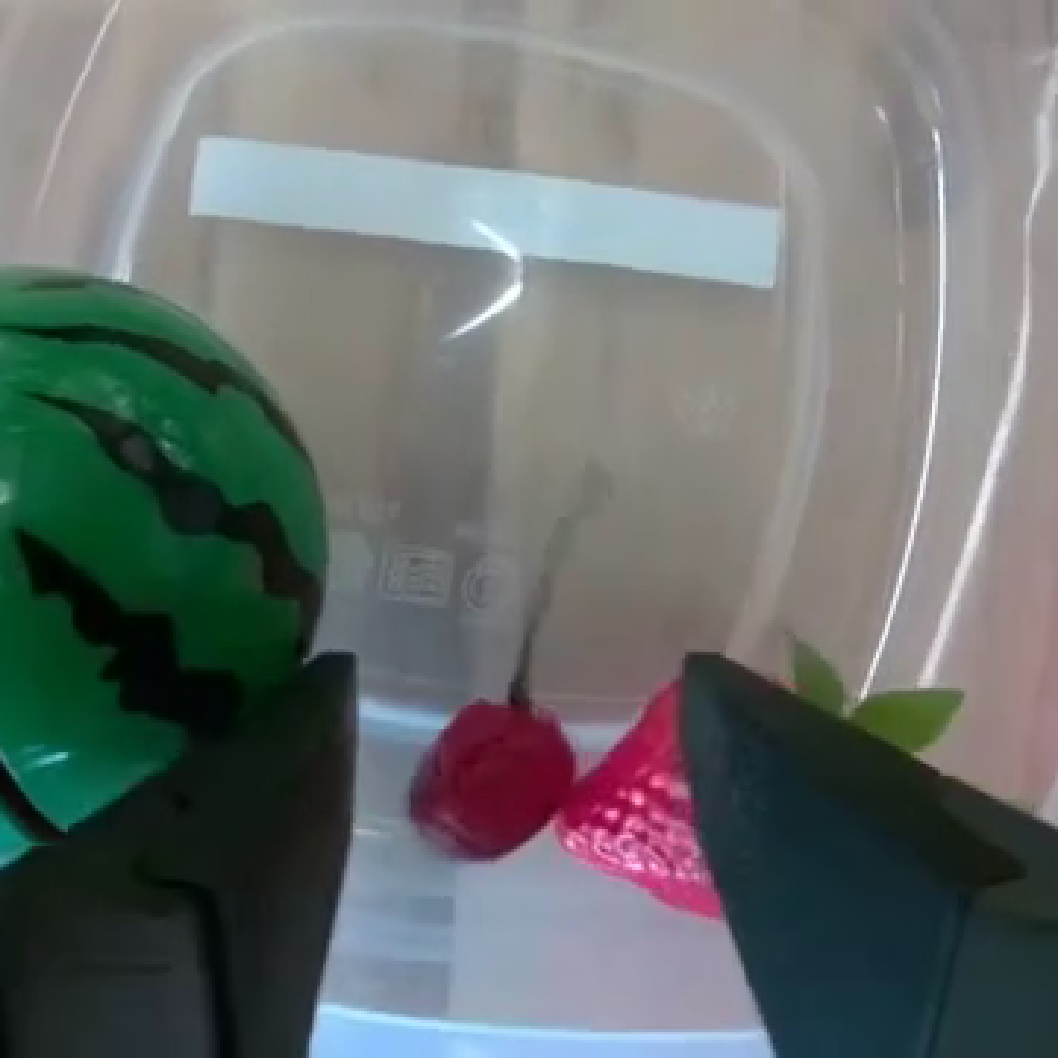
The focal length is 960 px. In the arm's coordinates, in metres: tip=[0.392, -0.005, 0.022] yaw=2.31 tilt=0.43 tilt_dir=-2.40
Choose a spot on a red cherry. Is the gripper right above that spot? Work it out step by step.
Red cherry: pixel (489, 771)
Where the gripper would land: (522, 684)
Offset right in the picture ≈ -0.006 m
Offset up in the picture ≈ -0.011 m
Picture right, in the arm's axes = (cos(yaw), sin(yaw)) = (cos(2.31), sin(2.31)) = (-0.674, 0.739)
Picture up, in the arm's axes = (-sin(yaw), cos(yaw)) = (-0.739, -0.674)
Move = offset right × picture right + offset up × picture up = -0.006 × (-0.674, 0.739) + (-0.011) × (-0.739, -0.674) = (0.012, 0.003) m
Target = tip + move = (0.392, -0.005) + (0.012, 0.003) = (0.404, -0.002) m
Distance to move = √(0.012² + 0.003²) = 0.012 m
Lined up (within 0.02 m)? 0.012 < 0.02, so yes
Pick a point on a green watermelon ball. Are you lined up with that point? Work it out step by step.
Green watermelon ball: pixel (7, 559)
Where the gripper would land: (522, 684)
Offset right in the picture ≈ -0.047 m
Offset up in the picture ≈ 0.014 m
Picture right, in the arm's axes = (cos(yaw), sin(yaw)) = (cos(2.31), sin(2.31)) = (-0.674, 0.739)
Picture up, in the arm's axes = (-sin(yaw), cos(yaw)) = (-0.739, -0.674)
Move = offset right × picture right + offset up × picture up = -0.047 × (-0.674, 0.739) + 0.014 × (-0.739, -0.674) = (0.021, -0.044) m
Target = tip + move = (0.392, -0.005) + (0.021, -0.044) = (0.413, -0.049) m
Distance to move = √(0.021² + (-0.044)²) = 0.049 m
Lined up (within 0.02 m)? 0.049 ≥ 0.02, so no
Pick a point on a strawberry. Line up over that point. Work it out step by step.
Strawberry: pixel (636, 830)
Where the gripper would land: (522, 684)
Offset right in the picture ≈ 0.014 m
Offset up in the picture ≈ -0.018 m
Picture right, in the arm's axes = (cos(yaw), sin(yaw)) = (cos(2.31), sin(2.31)) = (-0.674, 0.739)
Picture up, in the arm's axes = (-sin(yaw), cos(yaw)) = (-0.739, -0.674)
Move = offset right × picture right + offset up × picture up = 0.014 × (-0.674, 0.739) + (-0.018) × (-0.739, -0.674) = (0.004, 0.022) m
Target = tip + move = (0.392, -0.005) + (0.004, 0.022) = (0.396, 0.017) m
Distance to move = √(0.004² + 0.022²) = 0.022 m
Lined up before the move (within 0.02 m)? 0.022 ≥ 0.02, so no
